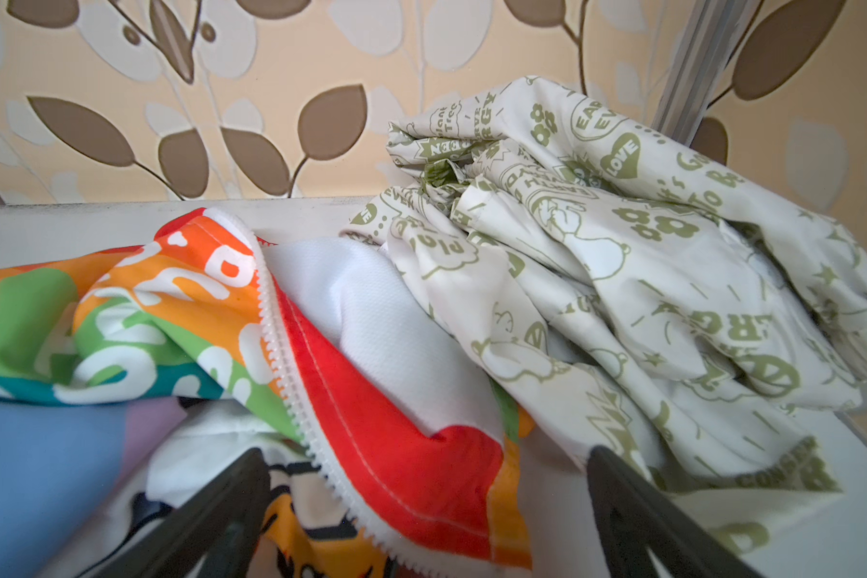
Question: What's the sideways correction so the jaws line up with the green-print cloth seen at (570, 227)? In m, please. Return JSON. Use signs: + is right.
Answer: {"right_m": 0.071}

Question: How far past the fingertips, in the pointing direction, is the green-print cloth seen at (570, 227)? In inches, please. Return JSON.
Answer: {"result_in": 3.4}

